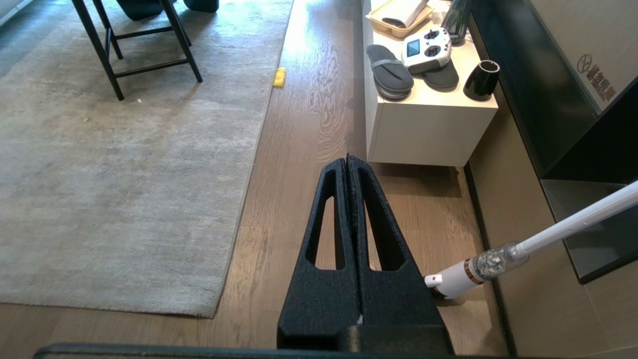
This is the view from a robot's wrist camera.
Please tell me the depth of the point at (175, 124) as seen from the camera. Roughly is fine. Reply in plain English.
The camera is 59 inches from the point at (175, 124).
Farther one, the point at (196, 276) or the point at (547, 270)? Reply in plain English.
Farther: the point at (196, 276)
Say which is more distant from the camera: the point at (356, 83) or the point at (32, 276). Reply in plain English.
The point at (356, 83), by depth.
Estimate the true distance between the point at (105, 118) and the point at (248, 276). Roughly is fine. Reply in plain English.
~43 inches
